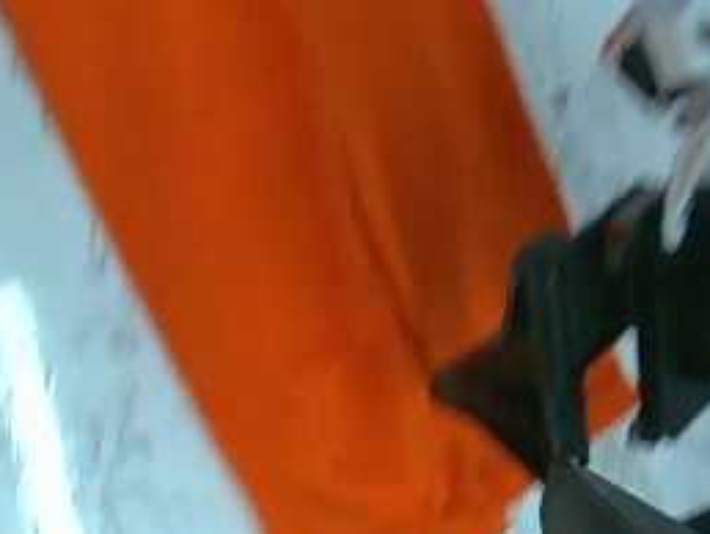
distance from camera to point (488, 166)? Measured from the camera, point (488, 166) is 19.5 in away.
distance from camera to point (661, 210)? Measured from the camera, point (661, 210) is 13.9 in away.
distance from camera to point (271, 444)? Measured from the camera, point (271, 444) is 16.9 in away.
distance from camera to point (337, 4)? Measured from the camera, point (337, 4) is 17.5 in away.
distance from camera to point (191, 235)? Measured from the camera, point (191, 235) is 16.1 in away.
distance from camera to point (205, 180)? Measured from the camera, point (205, 180) is 16.1 in away.
